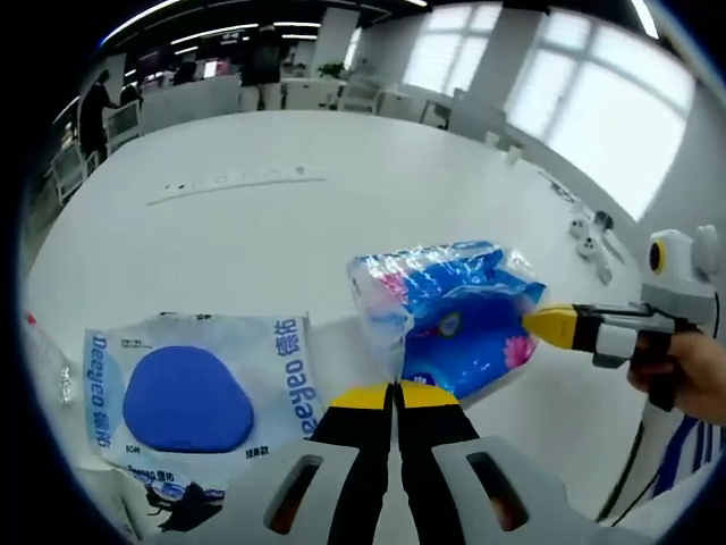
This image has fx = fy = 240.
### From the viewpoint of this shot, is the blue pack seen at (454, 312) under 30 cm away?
yes

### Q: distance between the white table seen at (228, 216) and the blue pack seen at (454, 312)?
about 25.9 cm

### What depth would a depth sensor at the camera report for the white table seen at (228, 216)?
about 22.9 cm

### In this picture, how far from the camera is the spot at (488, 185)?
about 51.7 cm

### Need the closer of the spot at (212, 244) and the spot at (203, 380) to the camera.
the spot at (203, 380)

